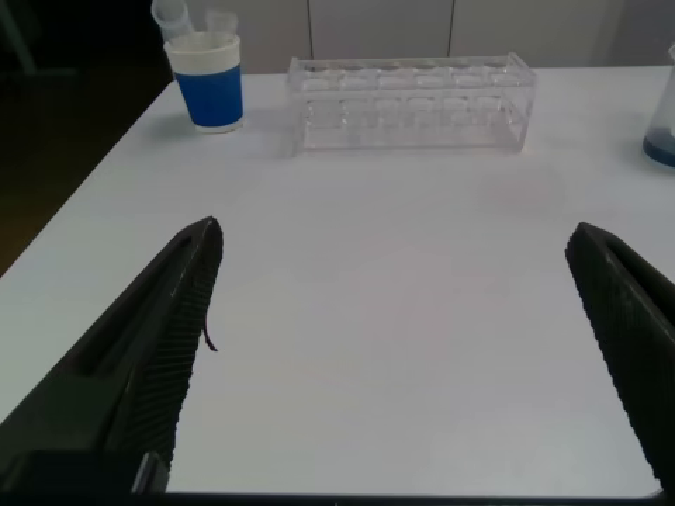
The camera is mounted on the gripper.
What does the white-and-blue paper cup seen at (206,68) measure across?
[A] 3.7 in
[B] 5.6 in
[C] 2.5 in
C
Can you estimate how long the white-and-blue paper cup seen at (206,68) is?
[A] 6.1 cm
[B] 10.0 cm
B
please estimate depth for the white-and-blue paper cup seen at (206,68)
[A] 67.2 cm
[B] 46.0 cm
B
